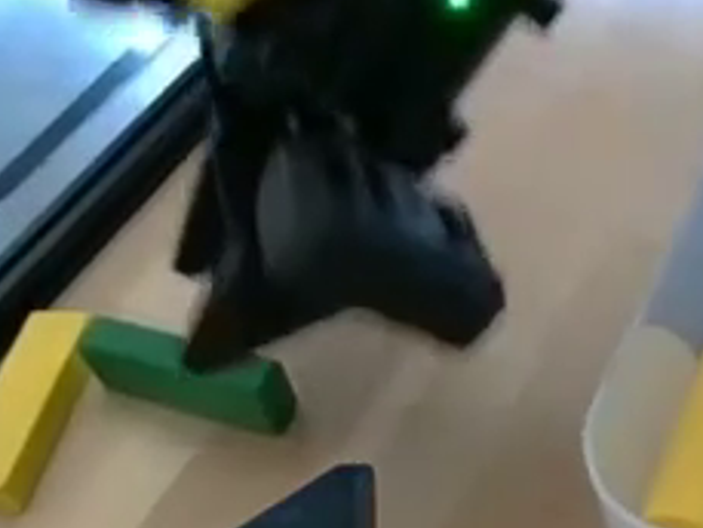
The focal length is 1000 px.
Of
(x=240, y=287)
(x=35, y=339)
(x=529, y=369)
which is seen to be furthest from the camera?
(x=35, y=339)

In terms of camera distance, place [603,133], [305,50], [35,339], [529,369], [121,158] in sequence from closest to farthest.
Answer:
[305,50]
[529,369]
[35,339]
[603,133]
[121,158]

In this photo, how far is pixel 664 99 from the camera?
41.5 centimetres

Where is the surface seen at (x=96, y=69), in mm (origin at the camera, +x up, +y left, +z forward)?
(435, 566, 2329)

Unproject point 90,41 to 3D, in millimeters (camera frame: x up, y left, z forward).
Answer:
(516, 600, 2417)

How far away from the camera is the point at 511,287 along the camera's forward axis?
0.36 m

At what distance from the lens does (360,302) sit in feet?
0.71

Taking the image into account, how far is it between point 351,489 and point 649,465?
0.20 meters

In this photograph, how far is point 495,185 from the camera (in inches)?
15.75

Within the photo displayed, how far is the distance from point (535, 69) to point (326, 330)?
169 mm

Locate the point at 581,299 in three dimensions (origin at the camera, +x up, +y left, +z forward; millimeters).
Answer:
(-13, -82, 347)

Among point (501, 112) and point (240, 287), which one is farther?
point (501, 112)

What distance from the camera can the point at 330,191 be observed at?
0.701 feet

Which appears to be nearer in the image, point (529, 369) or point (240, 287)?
point (240, 287)

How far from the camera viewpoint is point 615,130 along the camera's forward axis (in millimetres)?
407

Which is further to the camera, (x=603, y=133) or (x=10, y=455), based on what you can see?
(x=603, y=133)

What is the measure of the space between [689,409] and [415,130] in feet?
0.35

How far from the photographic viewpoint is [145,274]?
0.41 metres

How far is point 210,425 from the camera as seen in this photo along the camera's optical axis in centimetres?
34.4

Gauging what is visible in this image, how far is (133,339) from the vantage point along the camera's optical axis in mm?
352

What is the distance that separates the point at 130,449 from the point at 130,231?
114 mm

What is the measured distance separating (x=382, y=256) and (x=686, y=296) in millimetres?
143

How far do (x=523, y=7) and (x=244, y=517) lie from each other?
0.18 meters
